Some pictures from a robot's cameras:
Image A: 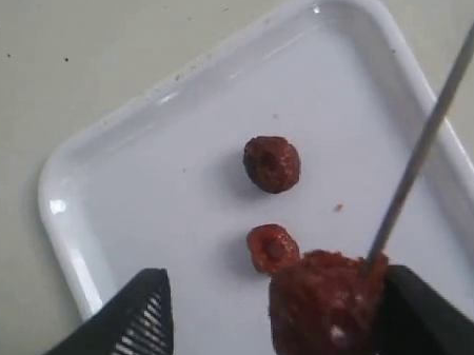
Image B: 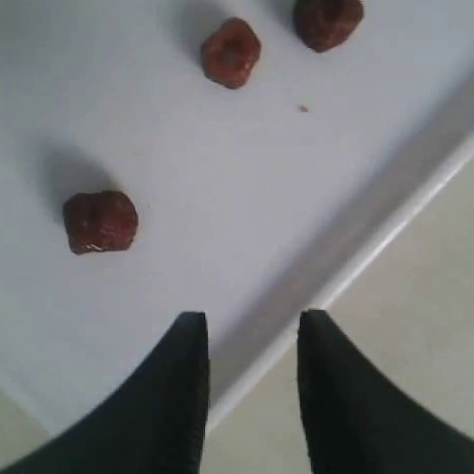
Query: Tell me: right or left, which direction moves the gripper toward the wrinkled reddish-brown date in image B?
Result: Left
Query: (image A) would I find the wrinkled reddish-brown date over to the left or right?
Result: Right
